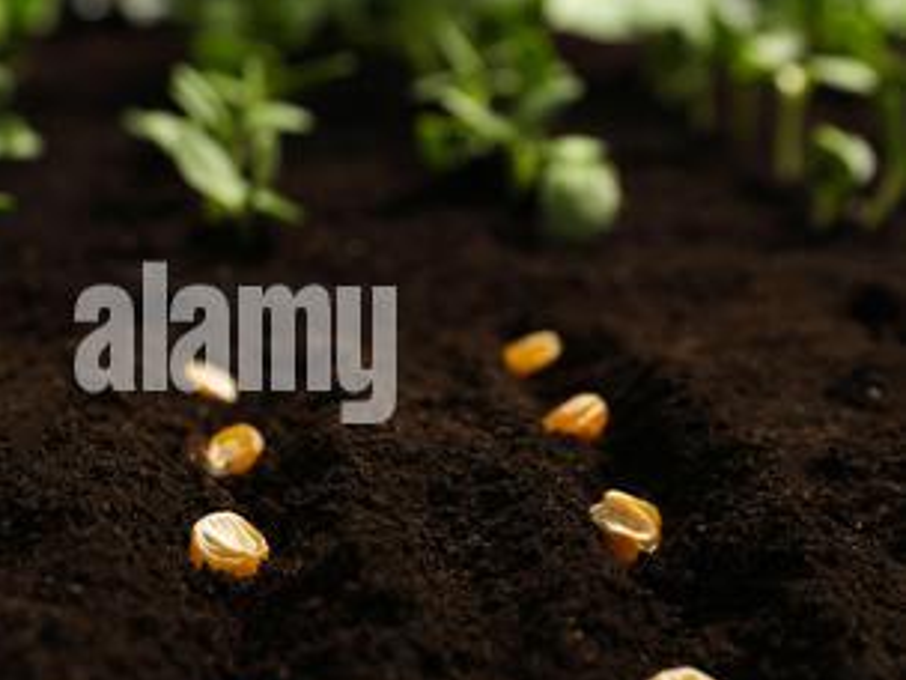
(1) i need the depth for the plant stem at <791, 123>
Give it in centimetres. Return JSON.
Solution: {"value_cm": 65.4}
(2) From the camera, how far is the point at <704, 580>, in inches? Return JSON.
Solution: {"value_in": 19.6}
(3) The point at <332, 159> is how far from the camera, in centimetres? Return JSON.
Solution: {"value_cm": 63.9}
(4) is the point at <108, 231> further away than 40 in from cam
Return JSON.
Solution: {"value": false}
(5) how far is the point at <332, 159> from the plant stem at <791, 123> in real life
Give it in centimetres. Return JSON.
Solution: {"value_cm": 11.0}
